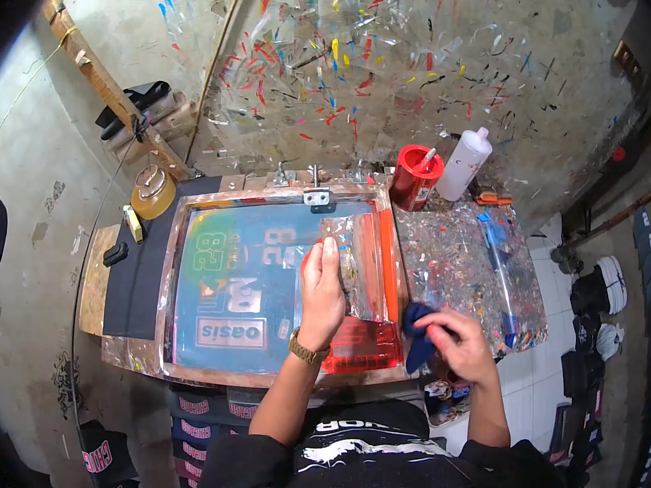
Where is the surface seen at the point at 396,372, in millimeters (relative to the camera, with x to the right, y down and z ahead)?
(128, 236, 405)

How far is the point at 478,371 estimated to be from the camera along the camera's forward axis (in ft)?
0.840

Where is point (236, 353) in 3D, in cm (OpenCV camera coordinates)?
(-19.1, 22.7, 46.9)

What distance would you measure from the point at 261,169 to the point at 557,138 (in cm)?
98.1

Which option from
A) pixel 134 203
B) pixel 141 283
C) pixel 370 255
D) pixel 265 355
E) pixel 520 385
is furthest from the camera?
pixel 520 385

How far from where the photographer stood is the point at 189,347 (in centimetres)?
47.2

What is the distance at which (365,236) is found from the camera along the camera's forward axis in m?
0.277

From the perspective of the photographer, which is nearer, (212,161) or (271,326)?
(271,326)

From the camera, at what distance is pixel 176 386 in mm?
944

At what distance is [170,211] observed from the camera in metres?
0.650

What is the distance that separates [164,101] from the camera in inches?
17.46

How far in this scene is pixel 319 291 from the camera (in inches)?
11.24

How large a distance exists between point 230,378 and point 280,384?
0.175 metres

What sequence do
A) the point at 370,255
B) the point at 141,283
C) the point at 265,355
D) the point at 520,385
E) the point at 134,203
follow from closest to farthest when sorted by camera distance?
the point at 370,255, the point at 265,355, the point at 141,283, the point at 134,203, the point at 520,385

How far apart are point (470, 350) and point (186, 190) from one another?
2.615ft

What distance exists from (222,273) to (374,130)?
0.518m

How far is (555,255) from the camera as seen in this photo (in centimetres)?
121.3

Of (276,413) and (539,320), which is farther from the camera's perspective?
(539,320)

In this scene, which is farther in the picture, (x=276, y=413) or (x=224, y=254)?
(x=224, y=254)

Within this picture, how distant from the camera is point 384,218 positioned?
0.275 metres

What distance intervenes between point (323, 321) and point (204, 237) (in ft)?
1.475

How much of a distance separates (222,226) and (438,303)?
0.557 m

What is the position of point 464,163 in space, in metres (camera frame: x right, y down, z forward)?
(0.333, -0.199, 0.518)
